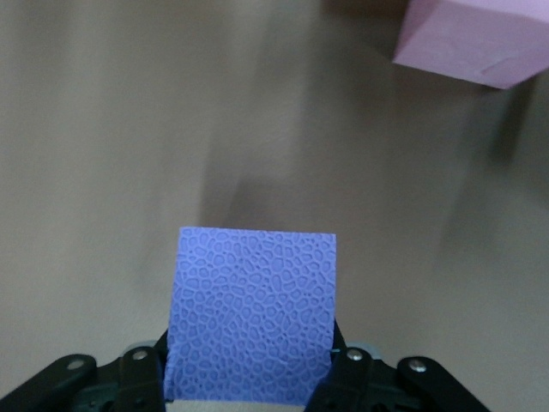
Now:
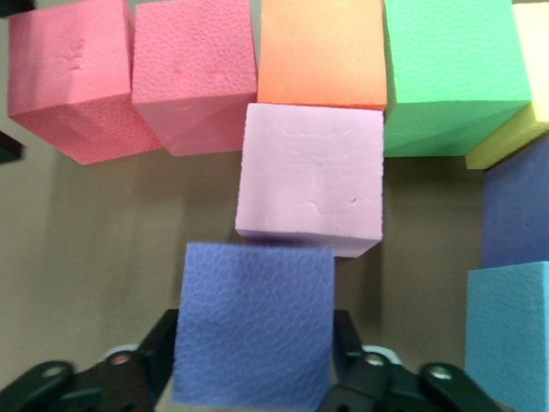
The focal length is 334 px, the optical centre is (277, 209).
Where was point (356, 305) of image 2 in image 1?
[491, 140]
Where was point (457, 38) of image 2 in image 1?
out of view
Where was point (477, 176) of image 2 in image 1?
out of view
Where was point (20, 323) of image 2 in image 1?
[149, 97]
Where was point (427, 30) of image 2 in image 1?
out of view
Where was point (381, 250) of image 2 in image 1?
[534, 88]
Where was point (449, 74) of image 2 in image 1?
out of view
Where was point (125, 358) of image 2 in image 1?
on the gripper
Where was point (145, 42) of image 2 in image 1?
out of view
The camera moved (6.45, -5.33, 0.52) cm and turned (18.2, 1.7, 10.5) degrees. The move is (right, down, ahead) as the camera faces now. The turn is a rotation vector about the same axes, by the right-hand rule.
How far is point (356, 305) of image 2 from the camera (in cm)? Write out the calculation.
In image 1: (491, 140)
Lens distortion: small
With the camera's turn undone = (491, 140) rotated by (-18.2, -1.7, -10.5) degrees = (465, 212)
Shift in x = 465 - 356 = 109 px
Pixels from centre = 465 - 277 = 188 px
Depth = (focal length * move right - pixels from centre * move ahead) / shift = (334 * 6.45 - 188 * 0.52) / 109 = (2154.3 - 97.76) / 109 = 2056.54 / 109 = 18.9 cm
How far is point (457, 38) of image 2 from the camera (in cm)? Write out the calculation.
In image 1: out of view, so can't triangulate
Estimated depth ~ 15.4 cm
